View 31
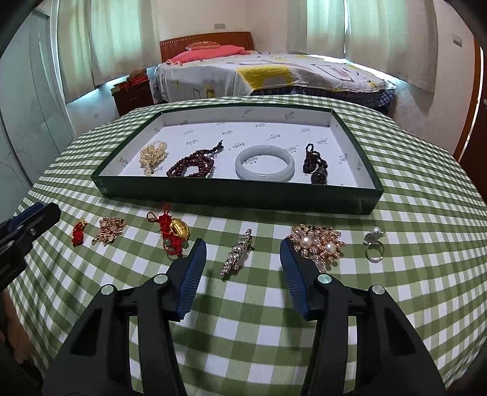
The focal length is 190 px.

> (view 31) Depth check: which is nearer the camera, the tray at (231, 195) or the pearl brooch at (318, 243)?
pearl brooch
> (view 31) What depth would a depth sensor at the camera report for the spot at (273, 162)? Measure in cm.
22.7
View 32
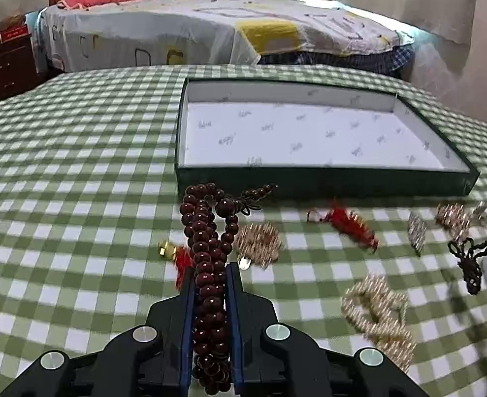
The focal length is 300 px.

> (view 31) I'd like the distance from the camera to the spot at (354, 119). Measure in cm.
32.8
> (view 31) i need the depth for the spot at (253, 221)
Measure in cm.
16.9
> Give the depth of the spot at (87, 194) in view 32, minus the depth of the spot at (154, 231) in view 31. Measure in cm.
8.0
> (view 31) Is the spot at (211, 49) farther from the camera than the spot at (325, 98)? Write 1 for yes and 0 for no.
1
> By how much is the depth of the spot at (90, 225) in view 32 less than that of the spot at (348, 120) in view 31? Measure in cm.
10.7
